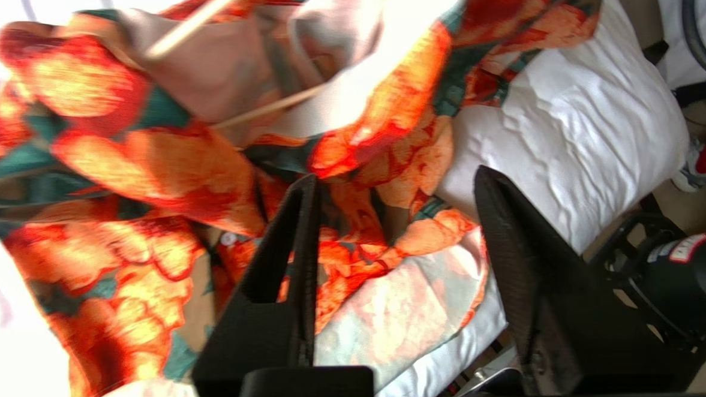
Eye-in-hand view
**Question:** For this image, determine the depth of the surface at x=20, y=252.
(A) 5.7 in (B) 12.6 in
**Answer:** B

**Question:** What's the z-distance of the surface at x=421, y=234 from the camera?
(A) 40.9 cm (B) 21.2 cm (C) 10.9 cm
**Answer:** A

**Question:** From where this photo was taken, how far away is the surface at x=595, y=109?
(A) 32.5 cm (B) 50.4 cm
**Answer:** B

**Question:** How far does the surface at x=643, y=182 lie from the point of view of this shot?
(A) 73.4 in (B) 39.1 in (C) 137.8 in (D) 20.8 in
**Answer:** D

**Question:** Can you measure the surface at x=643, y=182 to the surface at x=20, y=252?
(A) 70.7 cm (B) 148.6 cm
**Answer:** A

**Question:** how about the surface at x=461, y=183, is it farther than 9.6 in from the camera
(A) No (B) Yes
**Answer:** B

